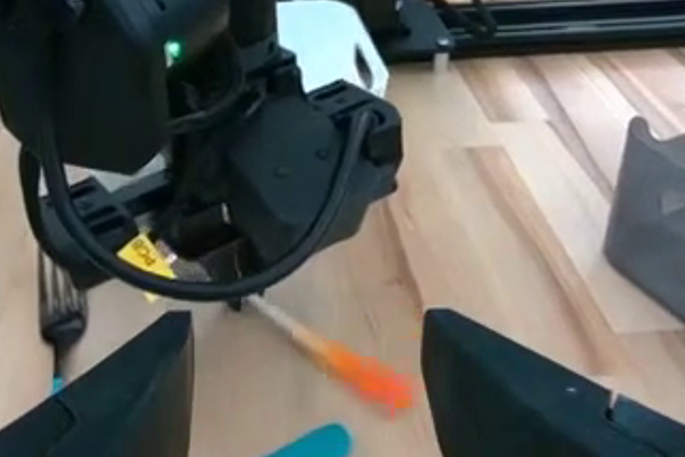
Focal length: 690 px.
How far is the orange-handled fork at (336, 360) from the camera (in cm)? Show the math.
Real span: about 8.5 cm
Edges: (266, 320), (411, 402)
Apparent span = sqrt((411 - 266)^2 + (402 - 320)^2) = 167 px
Depth = focal length * real span / apparent span = 690 * 8.5 / 167 = 35.1 cm
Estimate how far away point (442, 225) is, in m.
0.42
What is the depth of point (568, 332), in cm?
35.5
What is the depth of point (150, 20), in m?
0.19
